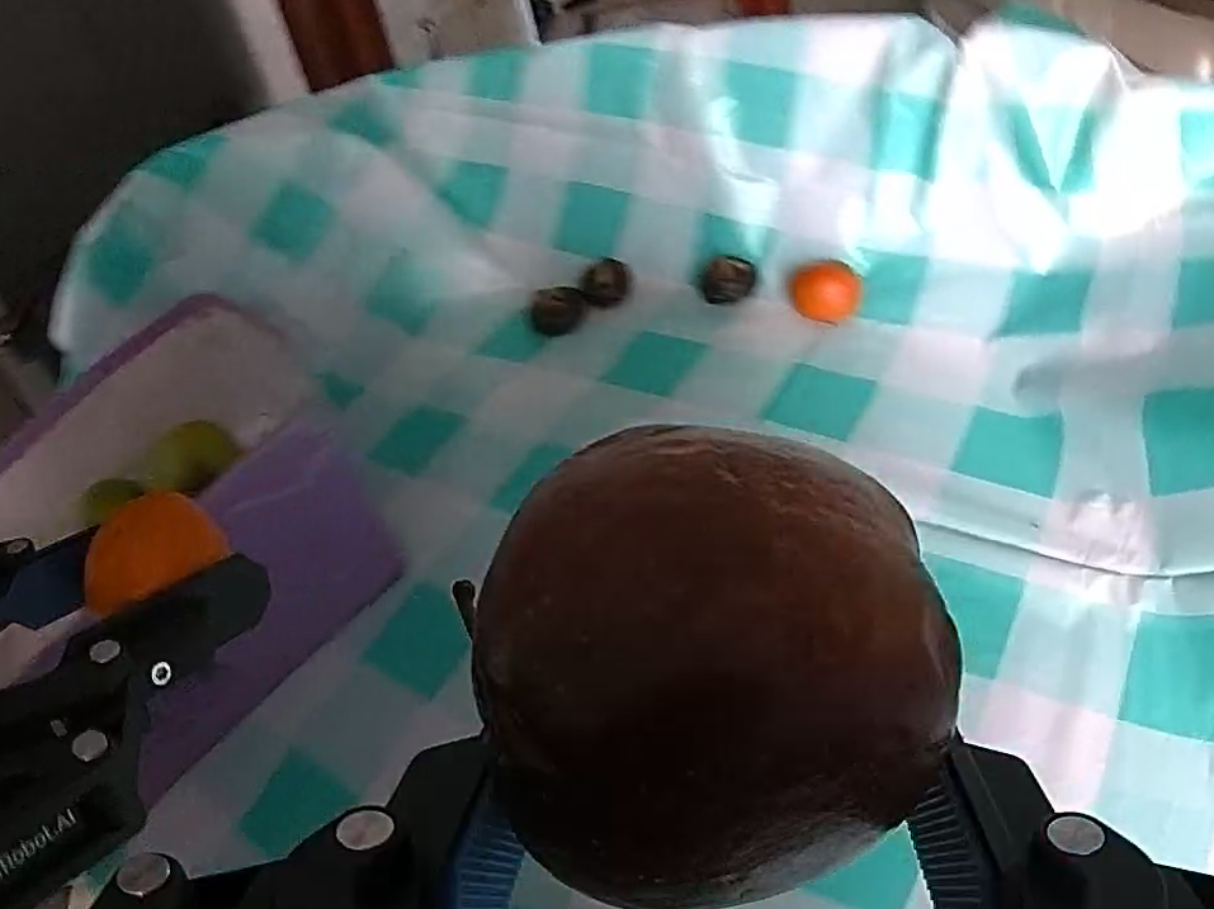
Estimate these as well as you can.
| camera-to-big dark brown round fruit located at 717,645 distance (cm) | 7.5 |
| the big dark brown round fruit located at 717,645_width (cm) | 5.4 |
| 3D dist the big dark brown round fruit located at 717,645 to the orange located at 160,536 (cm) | 14.2 |
